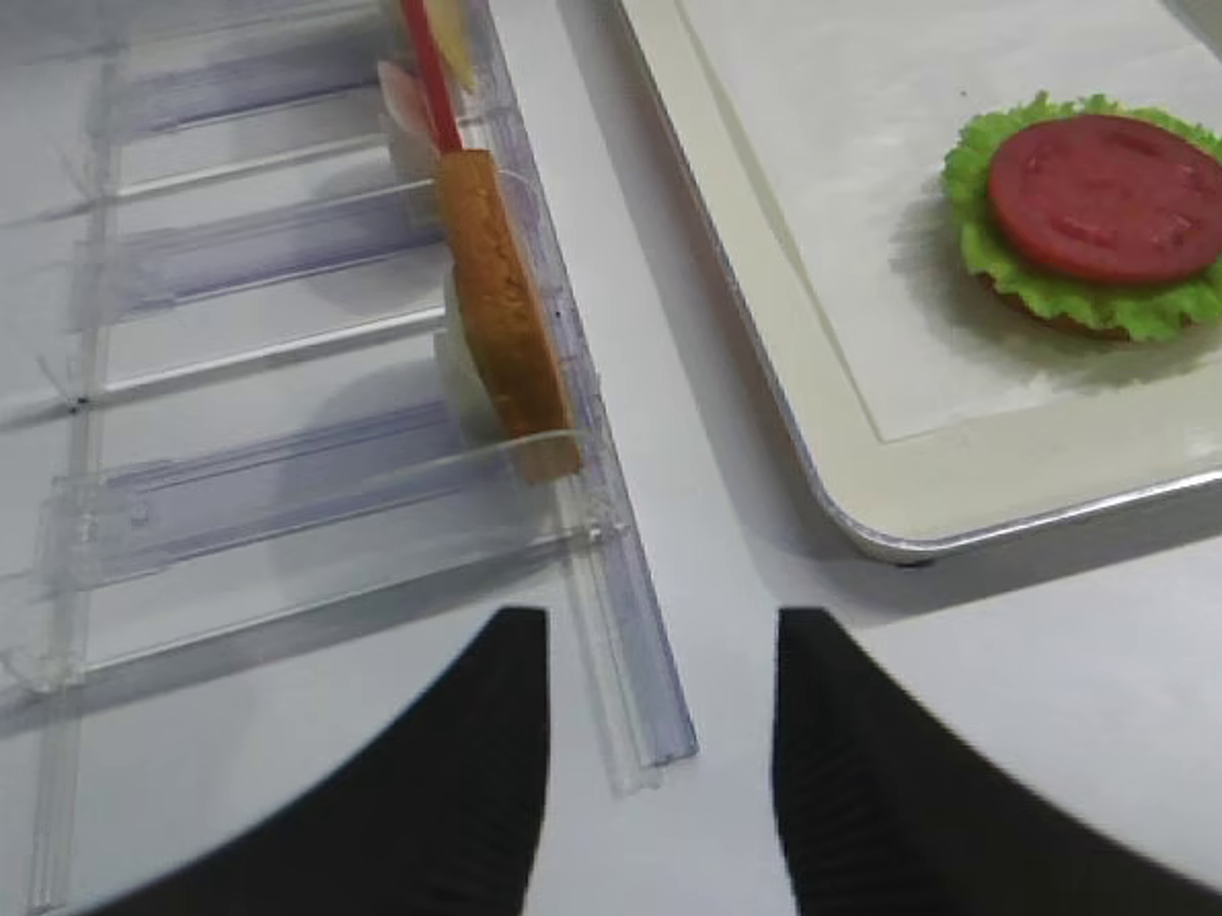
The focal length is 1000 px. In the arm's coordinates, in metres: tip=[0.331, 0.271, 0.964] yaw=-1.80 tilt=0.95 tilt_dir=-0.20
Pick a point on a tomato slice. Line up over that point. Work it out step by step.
Tomato slice: at (1105, 200)
Going straight down, the gripper lands at: (688, 906)
Offset right in the picture ~ 0.146 m
Offset up in the picture ~ 0.213 m
Picture right, in the arm's axes = (cos(yaw), sin(yaw)) = (cos(-1.80), sin(-1.80)) = (-0.227, -0.974)
Picture up, in the arm's axes = (-sin(yaw), cos(yaw)) = (0.974, -0.227)
Move = offset right * picture right + offset up * picture up = 0.146 * (-0.227, -0.974) + 0.213 * (0.974, -0.227) = (0.174, -0.191) m
Goal = tip + move = (0.331, 0.271) + (0.174, -0.191) = (0.505, 0.080) m
Distance to move = sqrt(0.174**2 + (-0.191)**2) = 0.258 m
Already lined up (within 0.02 m)? 0.258 >= 0.02, so no
